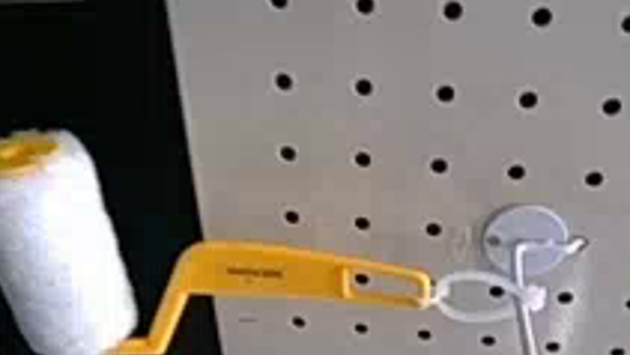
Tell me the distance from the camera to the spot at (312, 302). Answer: The camera is separated from the spot at (312, 302) by 11.4 inches.
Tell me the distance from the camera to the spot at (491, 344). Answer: The camera is separated from the spot at (491, 344) by 11.0 inches.
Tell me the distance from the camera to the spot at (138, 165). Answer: The camera is separated from the spot at (138, 165) by 11.4 inches.
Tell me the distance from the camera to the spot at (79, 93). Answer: The camera is separated from the spot at (79, 93) by 11.0 inches.
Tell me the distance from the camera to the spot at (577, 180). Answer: The camera is separated from the spot at (577, 180) by 9.1 inches.
